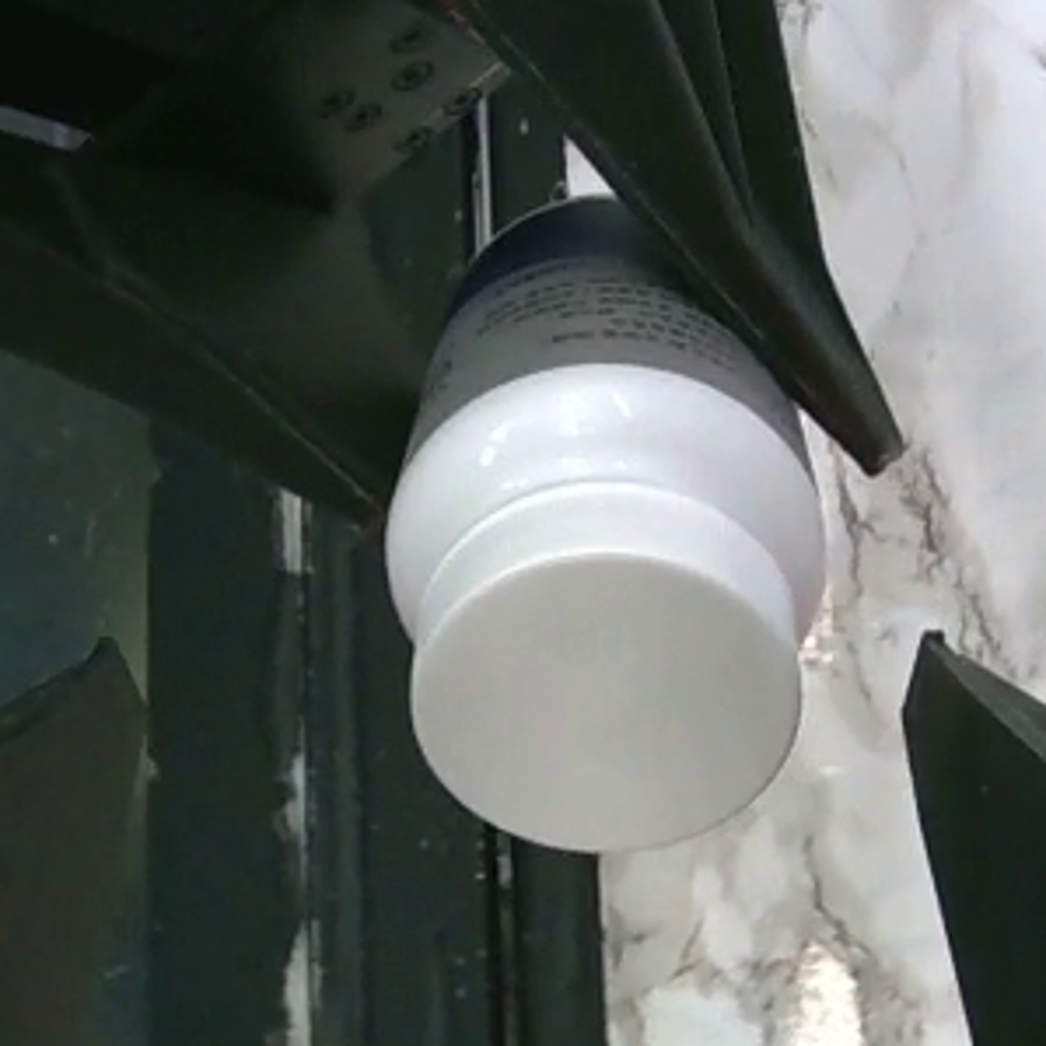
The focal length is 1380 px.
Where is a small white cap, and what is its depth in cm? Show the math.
Location: (610, 634)
Opposite edges: (414, 666), (795, 666)
Size in the image = 795 - 414 = 381 px
Real size: about 3.7 cm
Distance from the camera = focal length * real size / size in the image = 1380 * 3.7 / 381 = 13.4 cm
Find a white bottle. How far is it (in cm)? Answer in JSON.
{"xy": [610, 516], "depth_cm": 13.2}
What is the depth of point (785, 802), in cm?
37.1
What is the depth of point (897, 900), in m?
0.36
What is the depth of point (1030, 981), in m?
0.11
